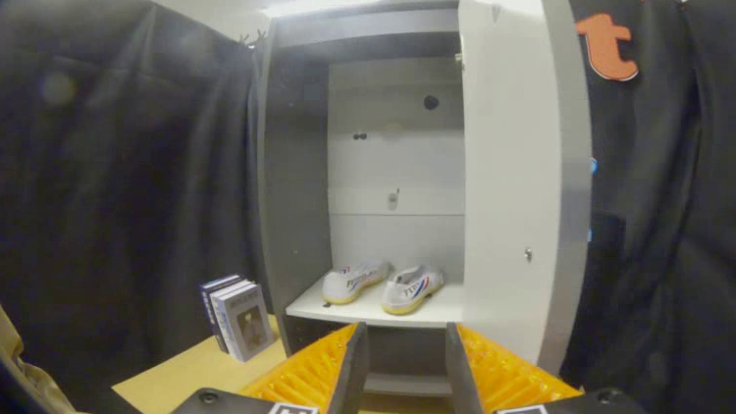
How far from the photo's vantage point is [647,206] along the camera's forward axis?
0.619 m

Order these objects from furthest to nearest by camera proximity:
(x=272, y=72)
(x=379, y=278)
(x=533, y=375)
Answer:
(x=379, y=278), (x=272, y=72), (x=533, y=375)

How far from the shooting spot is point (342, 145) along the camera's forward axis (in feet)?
2.640

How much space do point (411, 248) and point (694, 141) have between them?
863 millimetres

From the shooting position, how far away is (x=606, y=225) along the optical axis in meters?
0.704

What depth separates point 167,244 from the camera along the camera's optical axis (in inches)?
33.56

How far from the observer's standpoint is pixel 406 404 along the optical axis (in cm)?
60.9

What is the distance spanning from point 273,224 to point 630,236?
0.890 metres

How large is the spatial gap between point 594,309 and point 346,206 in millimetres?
817

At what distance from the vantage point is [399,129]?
0.765 metres

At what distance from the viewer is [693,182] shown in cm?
52.1

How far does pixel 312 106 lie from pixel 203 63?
57.5 centimetres

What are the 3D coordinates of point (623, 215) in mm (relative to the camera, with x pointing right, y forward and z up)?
(690, 676, -32)

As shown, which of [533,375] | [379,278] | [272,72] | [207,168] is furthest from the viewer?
[207,168]

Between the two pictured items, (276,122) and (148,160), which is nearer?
(276,122)

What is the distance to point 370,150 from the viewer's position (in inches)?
31.04

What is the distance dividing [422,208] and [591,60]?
69.3 cm

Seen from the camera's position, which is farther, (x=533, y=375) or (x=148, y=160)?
(x=148, y=160)

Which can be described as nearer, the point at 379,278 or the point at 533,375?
the point at 533,375

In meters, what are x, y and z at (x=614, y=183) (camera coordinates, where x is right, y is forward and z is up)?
(0.663, 0.685, 0.069)

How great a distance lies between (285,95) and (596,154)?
0.797m

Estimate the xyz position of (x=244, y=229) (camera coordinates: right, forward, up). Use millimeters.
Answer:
(-438, 1081, -90)

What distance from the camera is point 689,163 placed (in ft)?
1.718
